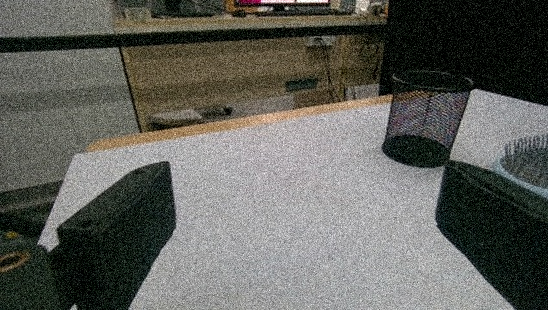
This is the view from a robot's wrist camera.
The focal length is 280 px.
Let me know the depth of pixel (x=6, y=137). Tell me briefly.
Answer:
The camera's distance to pixel (x=6, y=137) comes out to 115.9 centimeters.
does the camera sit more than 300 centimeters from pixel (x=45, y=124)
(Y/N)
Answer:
N.
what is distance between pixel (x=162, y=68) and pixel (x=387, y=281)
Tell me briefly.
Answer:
distance from pixel (x=162, y=68) to pixel (x=387, y=281) is roughly 137.2 centimeters
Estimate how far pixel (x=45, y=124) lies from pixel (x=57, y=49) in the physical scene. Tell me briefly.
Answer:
distance from pixel (x=57, y=49) to pixel (x=45, y=124) is roughly 47.9 centimeters
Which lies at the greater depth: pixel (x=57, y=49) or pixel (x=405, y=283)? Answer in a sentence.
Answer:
Depth comparison of pixel (x=57, y=49) and pixel (x=405, y=283): the farther is pixel (x=57, y=49).
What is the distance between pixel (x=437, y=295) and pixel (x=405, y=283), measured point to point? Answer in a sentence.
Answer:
Pixel (x=405, y=283) lies at a distance from pixel (x=437, y=295) of about 2.0 centimeters.
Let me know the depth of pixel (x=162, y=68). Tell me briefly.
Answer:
Pixel (x=162, y=68) is at a depth of 132.2 centimeters.
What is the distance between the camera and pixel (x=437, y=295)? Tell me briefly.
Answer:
Looking through the camera, pixel (x=437, y=295) is about 18.8 centimeters away.
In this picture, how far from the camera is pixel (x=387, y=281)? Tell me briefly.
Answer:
Pixel (x=387, y=281) appears at a camera distance of 19.9 centimeters.
